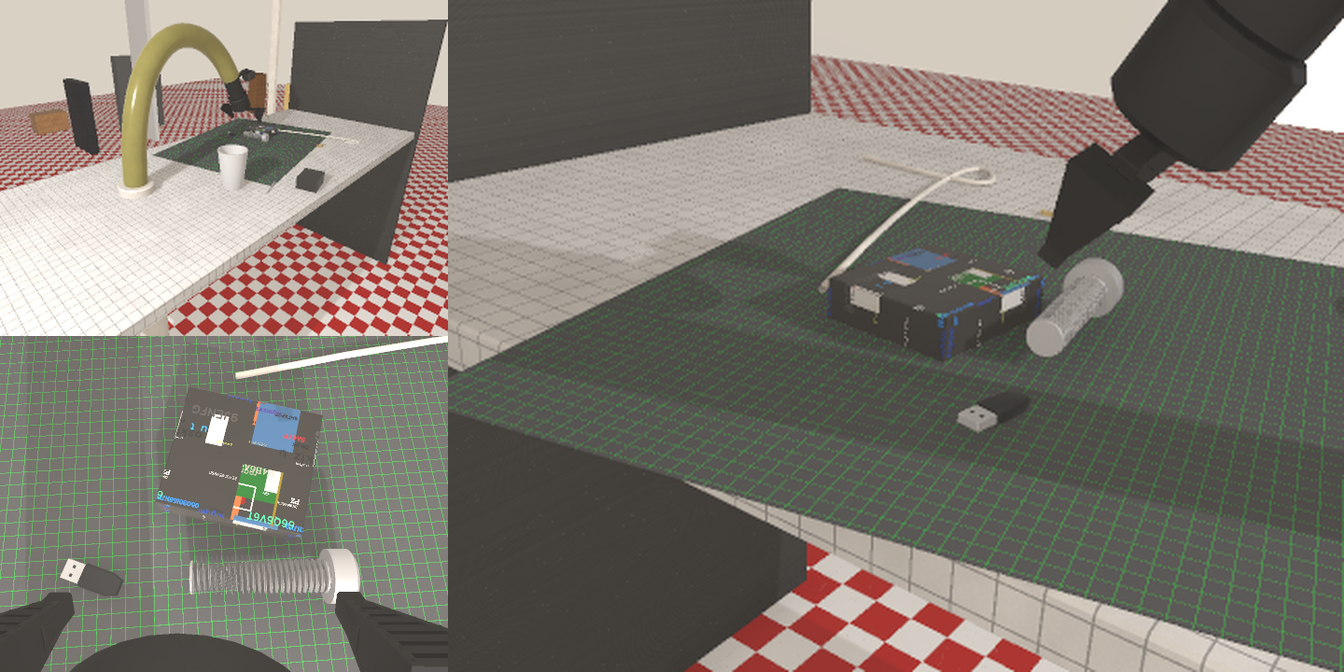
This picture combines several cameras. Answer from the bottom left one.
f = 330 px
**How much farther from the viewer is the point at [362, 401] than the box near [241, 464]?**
roughly 3.9 cm

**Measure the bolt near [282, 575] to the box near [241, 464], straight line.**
roughly 6.9 cm

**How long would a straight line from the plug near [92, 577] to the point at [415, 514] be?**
roughly 20.8 cm

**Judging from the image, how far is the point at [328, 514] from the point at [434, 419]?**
roughly 10.6 cm

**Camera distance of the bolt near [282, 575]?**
roughly 18.2 cm

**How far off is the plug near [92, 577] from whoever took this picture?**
roughly 19.5 cm

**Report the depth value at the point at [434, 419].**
roughly 23.4 cm

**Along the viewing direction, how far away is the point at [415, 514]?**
roughly 21.6 cm

